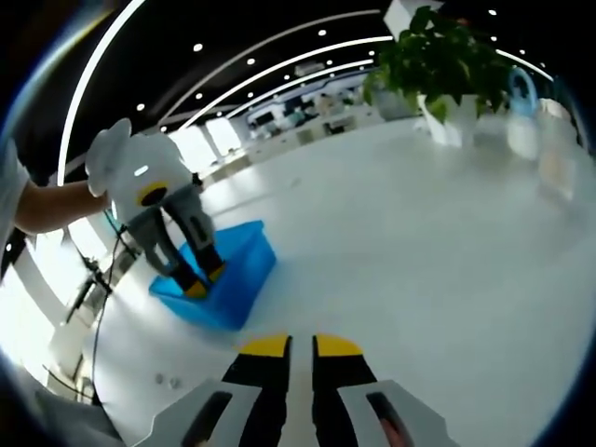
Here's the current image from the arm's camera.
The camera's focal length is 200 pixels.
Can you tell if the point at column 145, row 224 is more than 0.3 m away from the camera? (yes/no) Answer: No.
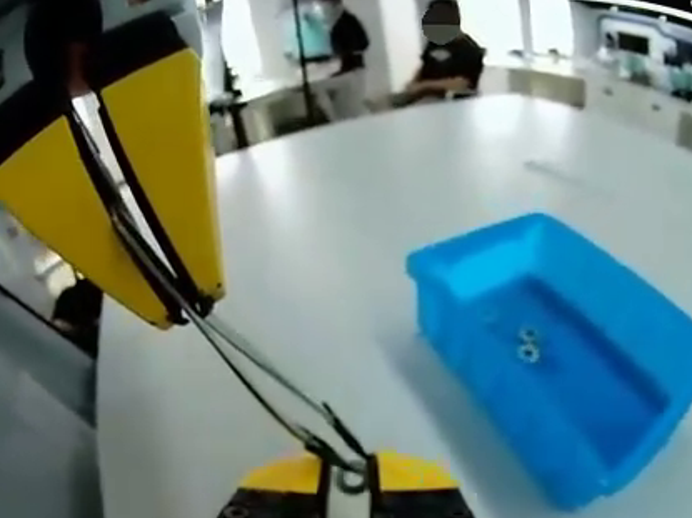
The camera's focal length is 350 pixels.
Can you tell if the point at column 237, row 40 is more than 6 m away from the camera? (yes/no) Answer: No.
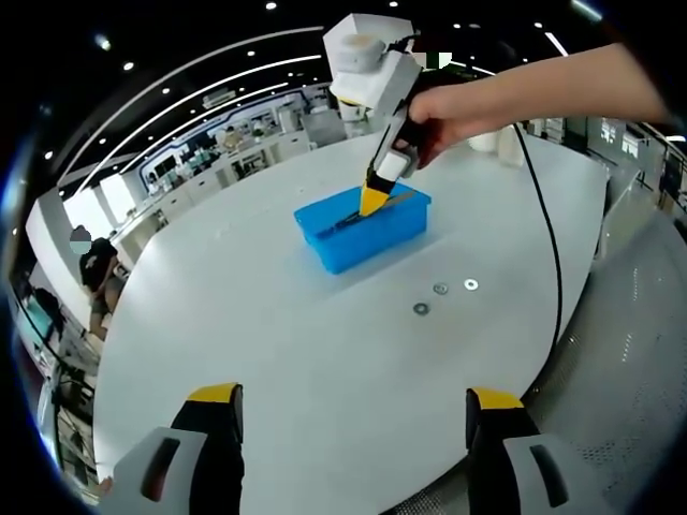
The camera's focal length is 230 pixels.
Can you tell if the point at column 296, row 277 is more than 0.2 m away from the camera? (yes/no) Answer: Yes.
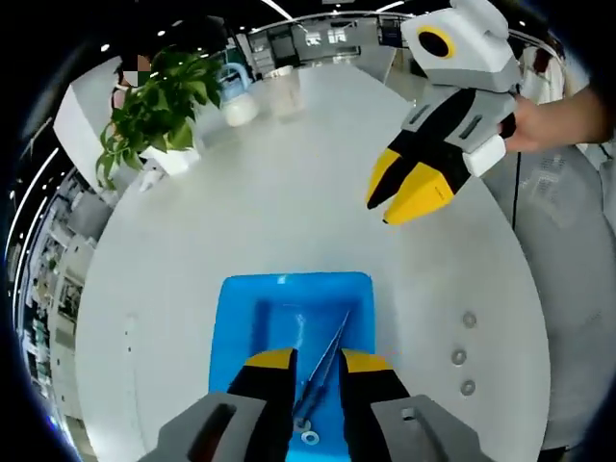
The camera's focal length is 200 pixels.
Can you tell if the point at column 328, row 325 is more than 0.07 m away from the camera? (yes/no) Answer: Yes.
